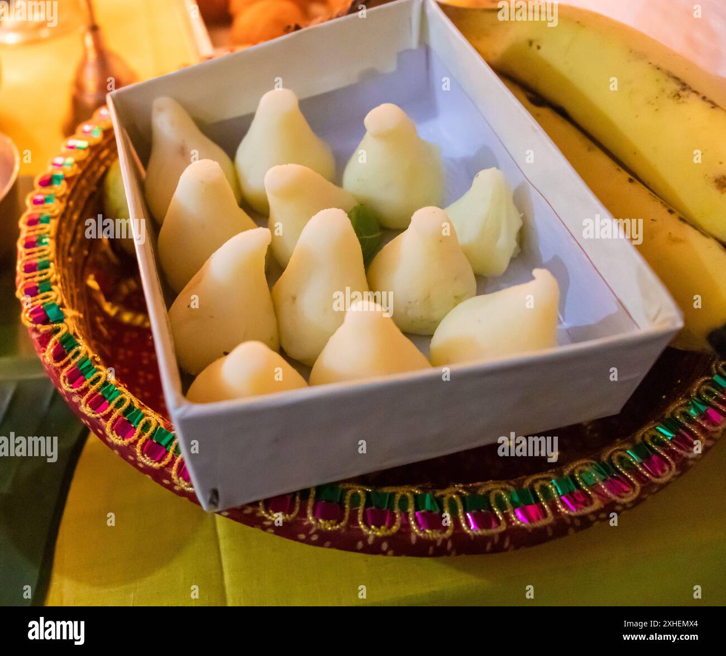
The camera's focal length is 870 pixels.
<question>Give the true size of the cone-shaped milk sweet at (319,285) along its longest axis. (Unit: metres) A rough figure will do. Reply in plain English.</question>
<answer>Best guess, 0.05 m.</answer>
